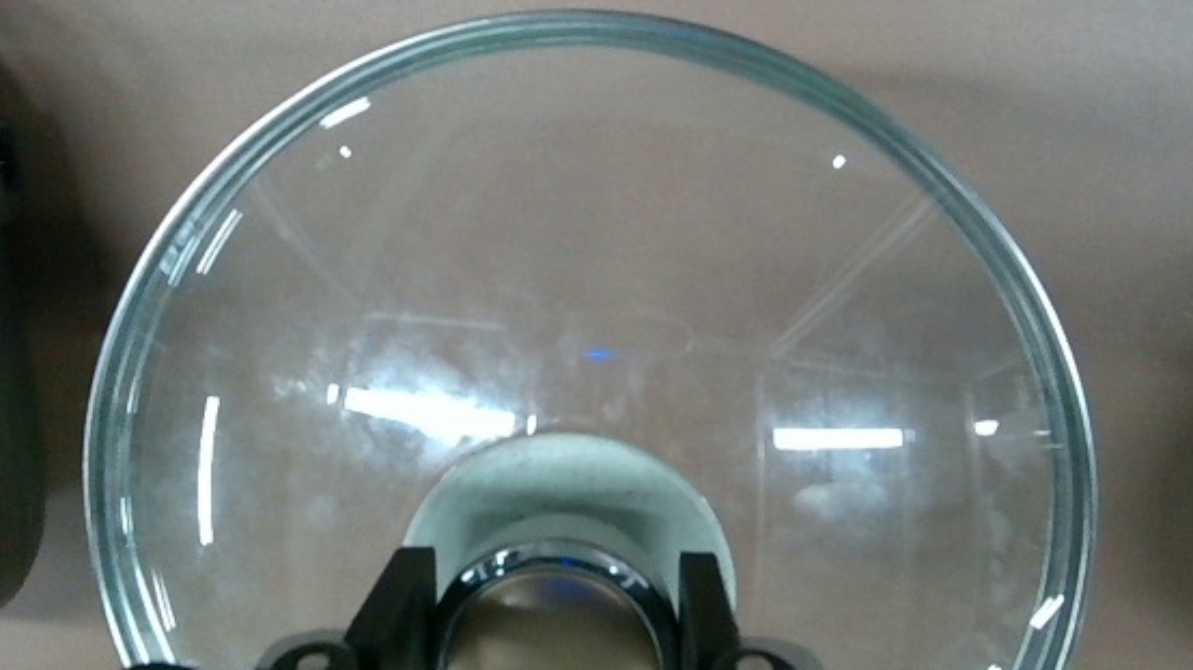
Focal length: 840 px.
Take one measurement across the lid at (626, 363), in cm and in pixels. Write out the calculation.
True size ≈ 22.2 cm
Edge pixels: (110, 330), (1080, 392)
Size in pixels = √((1080 - 110)² + (392 - 330)²) = 972 px
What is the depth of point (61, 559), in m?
0.531
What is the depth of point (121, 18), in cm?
41.7
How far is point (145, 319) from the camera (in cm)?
19.3
